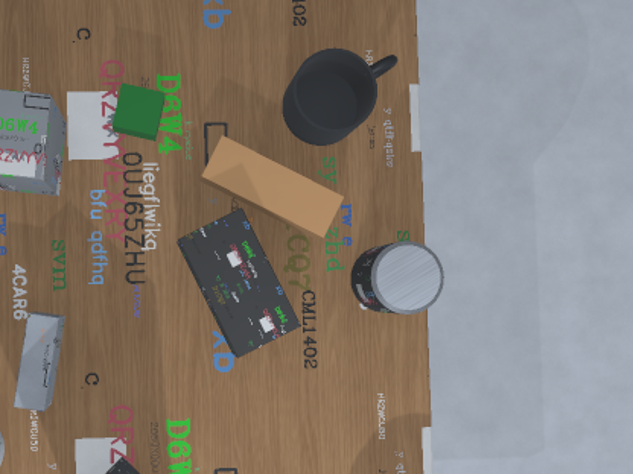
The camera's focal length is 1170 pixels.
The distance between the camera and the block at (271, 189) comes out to 113 cm.
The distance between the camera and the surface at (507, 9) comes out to 214 cm.
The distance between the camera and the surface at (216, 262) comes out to 108 cm.
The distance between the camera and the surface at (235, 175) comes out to 112 cm.
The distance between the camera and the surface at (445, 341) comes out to 210 cm.
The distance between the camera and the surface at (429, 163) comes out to 211 cm.
